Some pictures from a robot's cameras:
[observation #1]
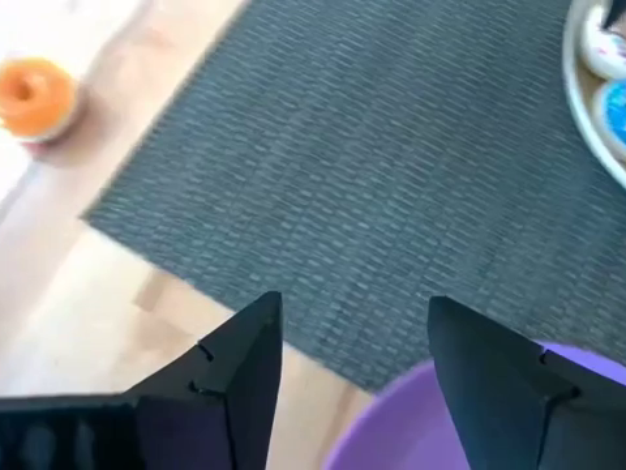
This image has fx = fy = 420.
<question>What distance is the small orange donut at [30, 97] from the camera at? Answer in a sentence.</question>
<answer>I'd say 234 mm.</answer>
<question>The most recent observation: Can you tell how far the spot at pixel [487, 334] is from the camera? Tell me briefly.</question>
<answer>Approximately 81 mm.</answer>
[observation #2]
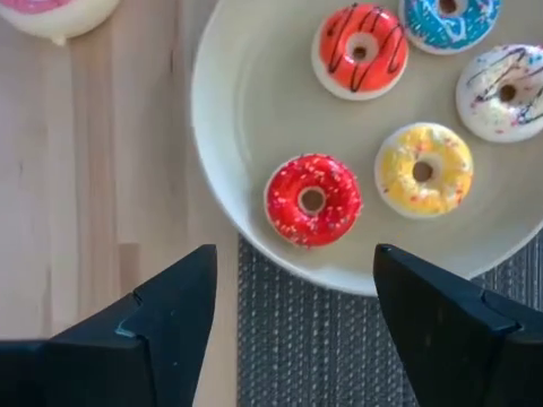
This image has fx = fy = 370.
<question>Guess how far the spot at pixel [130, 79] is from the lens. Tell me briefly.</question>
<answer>Estimated at 221 mm.</answer>
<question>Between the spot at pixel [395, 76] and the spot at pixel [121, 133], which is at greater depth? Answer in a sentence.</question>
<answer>I'd go with the spot at pixel [121, 133].</answer>
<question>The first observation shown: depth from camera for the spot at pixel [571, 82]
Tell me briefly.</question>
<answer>Roughly 234 mm from the viewpoint.</answer>
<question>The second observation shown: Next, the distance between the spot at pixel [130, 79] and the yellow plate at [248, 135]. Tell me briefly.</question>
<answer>Close to 82 mm.</answer>
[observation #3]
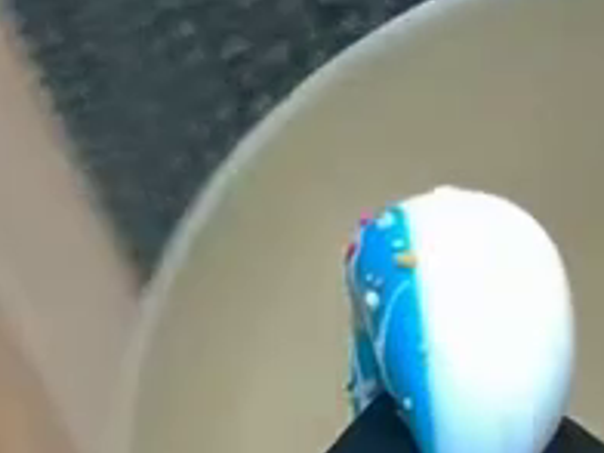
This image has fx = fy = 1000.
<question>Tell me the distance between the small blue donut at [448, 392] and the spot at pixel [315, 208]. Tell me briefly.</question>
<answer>Around 59 mm, point to point.</answer>
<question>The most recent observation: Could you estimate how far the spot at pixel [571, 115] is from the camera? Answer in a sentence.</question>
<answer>It's about 120 mm away.</answer>
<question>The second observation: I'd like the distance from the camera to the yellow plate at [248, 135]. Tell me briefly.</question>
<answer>207 mm or so.</answer>
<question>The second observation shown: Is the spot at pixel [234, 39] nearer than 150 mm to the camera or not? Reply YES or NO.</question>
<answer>NO</answer>
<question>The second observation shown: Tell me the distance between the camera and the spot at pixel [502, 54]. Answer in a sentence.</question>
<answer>It's about 184 mm away.</answer>
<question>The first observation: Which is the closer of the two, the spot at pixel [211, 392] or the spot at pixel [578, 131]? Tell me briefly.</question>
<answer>The spot at pixel [211, 392], I think.</answer>
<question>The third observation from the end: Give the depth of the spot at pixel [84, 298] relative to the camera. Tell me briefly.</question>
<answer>Roughly 224 mm.</answer>
